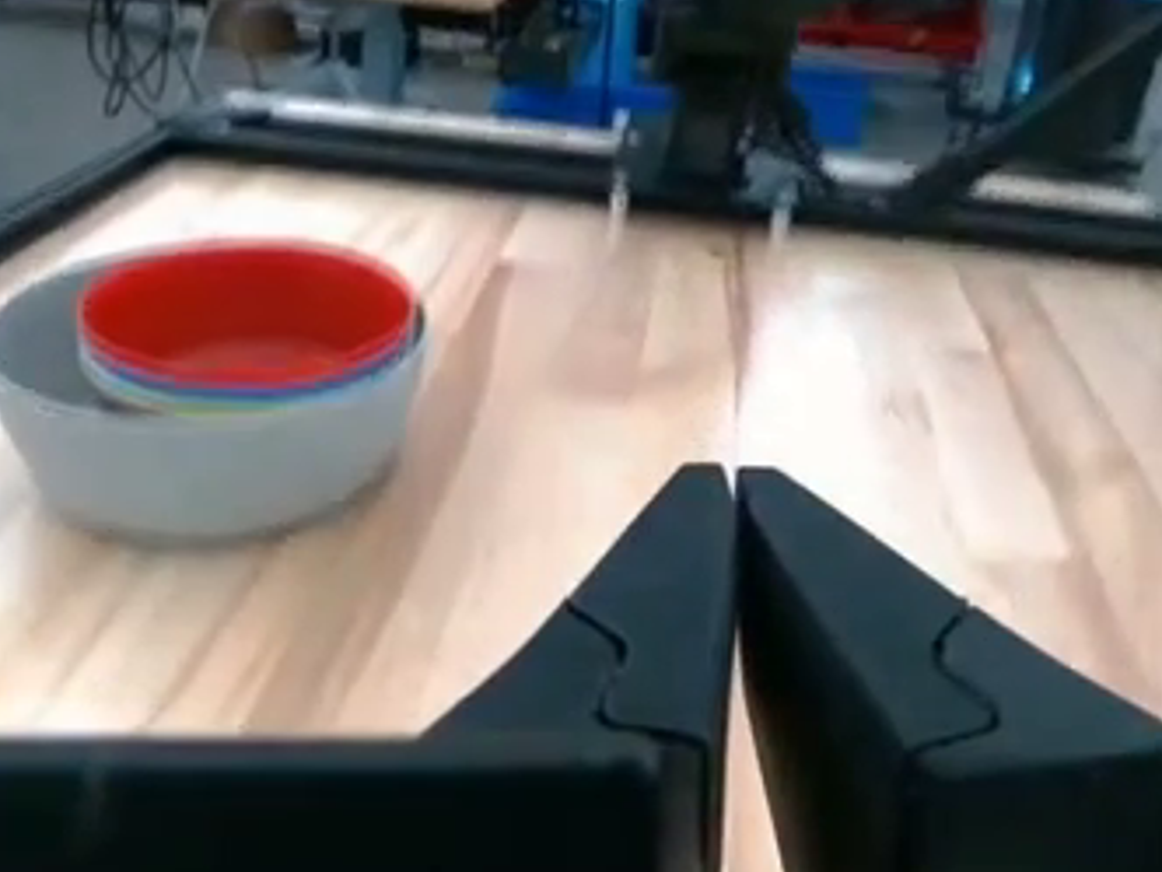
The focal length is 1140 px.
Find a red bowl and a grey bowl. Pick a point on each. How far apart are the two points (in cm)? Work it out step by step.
Red bowl: pixel (253, 313), depth ~ 46.7 cm
Grey bowl: pixel (159, 478), depth ~ 36.7 cm
Offset across the image ~ 5.5 cm
Depth offset = 46.7 - 36.7 = 10.0 cm
Straight-line distance = sqrt(offset across the image**2 + depth offset**2) = sqrt(5.5**2 + 10.0**2) = 11.4 cm
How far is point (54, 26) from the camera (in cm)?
437.7
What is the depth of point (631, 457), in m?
0.476
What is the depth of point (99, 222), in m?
0.661
